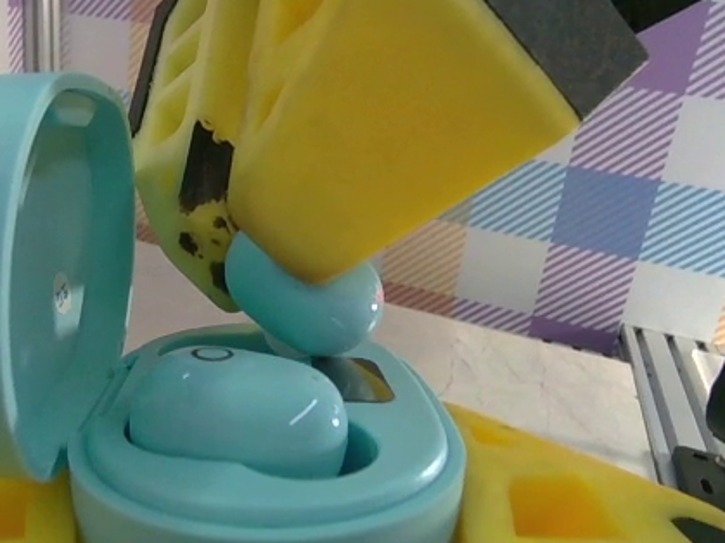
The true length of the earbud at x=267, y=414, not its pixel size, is 2 cm.
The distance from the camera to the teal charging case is 6 cm.
